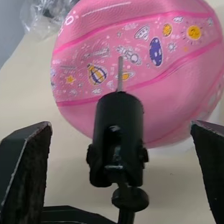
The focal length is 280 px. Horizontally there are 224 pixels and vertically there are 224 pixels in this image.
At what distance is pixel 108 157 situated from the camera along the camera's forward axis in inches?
3.72

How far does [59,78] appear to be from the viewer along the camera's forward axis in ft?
0.903

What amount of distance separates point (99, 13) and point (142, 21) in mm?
39

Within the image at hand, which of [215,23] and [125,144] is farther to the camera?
[215,23]

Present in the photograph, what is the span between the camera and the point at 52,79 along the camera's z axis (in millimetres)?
279

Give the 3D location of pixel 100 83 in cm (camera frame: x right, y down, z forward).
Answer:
(-1.2, -2.8, 27.1)

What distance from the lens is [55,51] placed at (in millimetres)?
273

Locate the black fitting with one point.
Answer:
(118, 133)

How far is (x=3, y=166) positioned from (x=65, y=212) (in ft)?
0.309

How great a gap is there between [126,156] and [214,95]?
16.4 cm

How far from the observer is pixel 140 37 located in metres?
0.248

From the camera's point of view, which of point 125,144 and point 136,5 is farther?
point 136,5

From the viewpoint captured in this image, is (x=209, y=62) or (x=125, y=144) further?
(x=209, y=62)

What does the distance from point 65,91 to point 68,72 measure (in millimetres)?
19

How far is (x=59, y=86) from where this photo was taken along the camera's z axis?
0.277m

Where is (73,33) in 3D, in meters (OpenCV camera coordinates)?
(-0.036, -0.073, 0.260)

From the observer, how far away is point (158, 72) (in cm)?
24.0

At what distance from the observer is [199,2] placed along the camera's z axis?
23.3 cm
